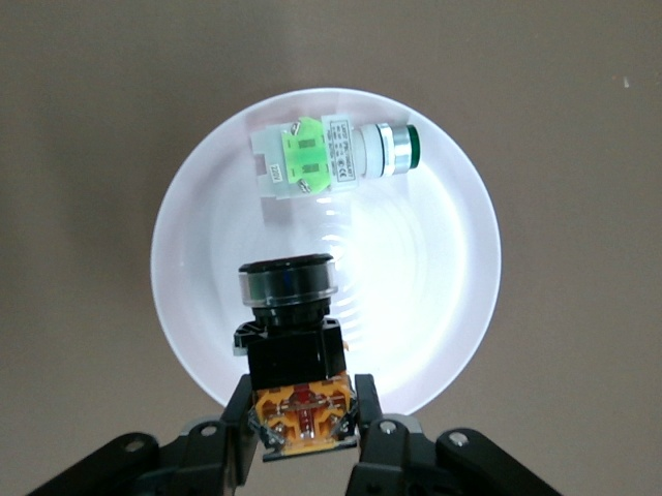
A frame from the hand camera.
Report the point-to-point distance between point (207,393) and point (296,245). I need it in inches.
3.9 inches

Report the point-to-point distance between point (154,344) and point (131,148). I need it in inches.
4.2 inches

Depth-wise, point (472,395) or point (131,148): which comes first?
Point (131,148)

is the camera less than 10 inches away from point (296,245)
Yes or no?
Yes

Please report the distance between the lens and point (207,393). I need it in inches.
8.9 inches

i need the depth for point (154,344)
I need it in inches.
8.6 inches

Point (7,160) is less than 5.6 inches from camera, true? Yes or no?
No

